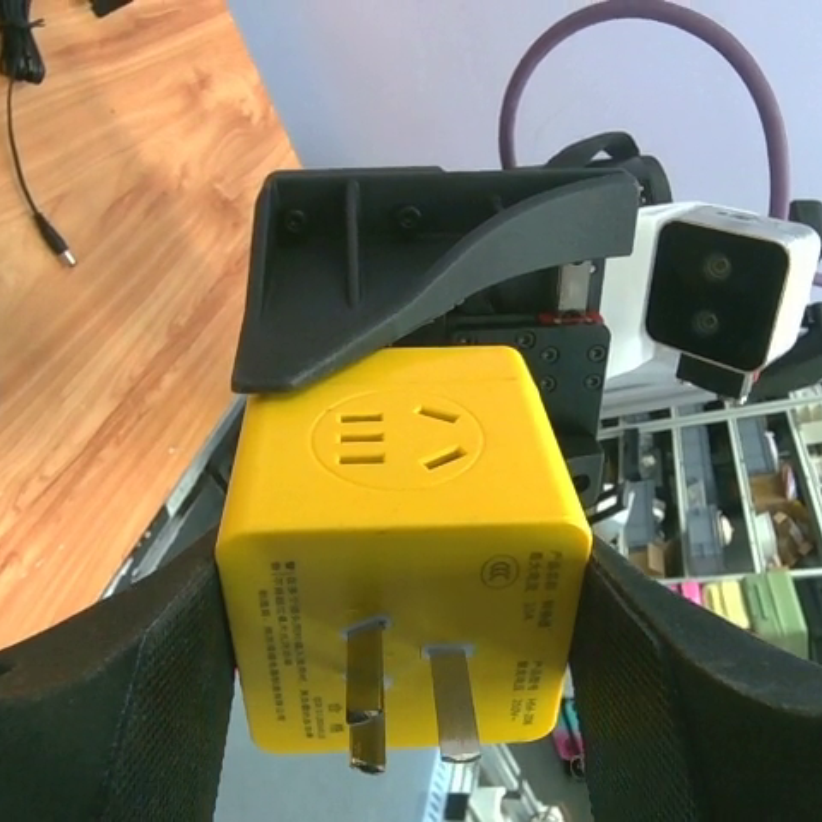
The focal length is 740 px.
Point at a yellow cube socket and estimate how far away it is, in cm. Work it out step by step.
Position in the image: (405, 540)
Opposite edges: (225, 594), (584, 523)
Apparent size = sqrt((584 - 225)^2 + (594 - 523)^2) = 366 px
Actual size ≈ 5.7 cm
Depth = focal length * actual size / apparent size = 740 * 5.7 / 366 = 11.5 cm
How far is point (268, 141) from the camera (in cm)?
69.7
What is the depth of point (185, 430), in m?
0.521
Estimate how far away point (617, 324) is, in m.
0.255
